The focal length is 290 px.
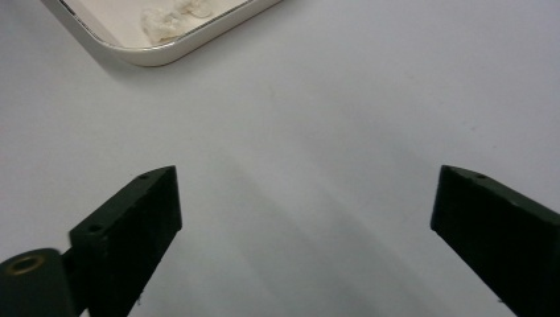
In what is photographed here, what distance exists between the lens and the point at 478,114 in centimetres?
17.2

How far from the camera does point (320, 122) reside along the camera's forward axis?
157mm

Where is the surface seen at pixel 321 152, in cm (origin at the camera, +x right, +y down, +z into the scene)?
(2.2, -0.3, 14.9)

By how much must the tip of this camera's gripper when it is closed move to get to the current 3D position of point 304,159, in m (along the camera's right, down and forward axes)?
(0.004, -0.008, 0.034)

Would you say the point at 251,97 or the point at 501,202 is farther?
the point at 251,97

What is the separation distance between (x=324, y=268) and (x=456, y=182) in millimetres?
67

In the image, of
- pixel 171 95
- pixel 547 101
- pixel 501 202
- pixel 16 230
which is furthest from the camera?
pixel 547 101

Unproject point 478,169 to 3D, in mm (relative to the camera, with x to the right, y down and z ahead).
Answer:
(109, 6, 155)

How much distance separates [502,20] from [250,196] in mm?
234

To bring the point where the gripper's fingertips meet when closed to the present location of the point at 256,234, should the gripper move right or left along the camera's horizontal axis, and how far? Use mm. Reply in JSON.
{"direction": "left", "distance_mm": 19}

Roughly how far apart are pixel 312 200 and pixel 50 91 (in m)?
0.146

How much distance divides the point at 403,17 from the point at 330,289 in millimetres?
190

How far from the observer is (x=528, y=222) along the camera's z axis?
6.2 cm

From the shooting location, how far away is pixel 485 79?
18.5 centimetres

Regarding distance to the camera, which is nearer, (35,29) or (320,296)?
(320,296)

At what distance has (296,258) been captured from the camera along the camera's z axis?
0.408ft

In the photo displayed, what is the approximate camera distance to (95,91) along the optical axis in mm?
151

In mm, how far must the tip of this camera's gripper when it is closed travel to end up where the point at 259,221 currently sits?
32

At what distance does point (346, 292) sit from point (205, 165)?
85mm

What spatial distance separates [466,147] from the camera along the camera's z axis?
0.160 metres

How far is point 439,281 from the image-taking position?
126mm

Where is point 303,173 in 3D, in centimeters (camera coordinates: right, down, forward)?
(1.2, 0.7, 14.2)

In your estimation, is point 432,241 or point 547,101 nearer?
point 432,241

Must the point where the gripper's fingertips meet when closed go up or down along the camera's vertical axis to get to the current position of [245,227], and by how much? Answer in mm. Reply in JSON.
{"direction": "down", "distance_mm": 22}

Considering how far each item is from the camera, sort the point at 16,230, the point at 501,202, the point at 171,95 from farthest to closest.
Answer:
1. the point at 171,95
2. the point at 16,230
3. the point at 501,202

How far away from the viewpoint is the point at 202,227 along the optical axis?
0.126 m
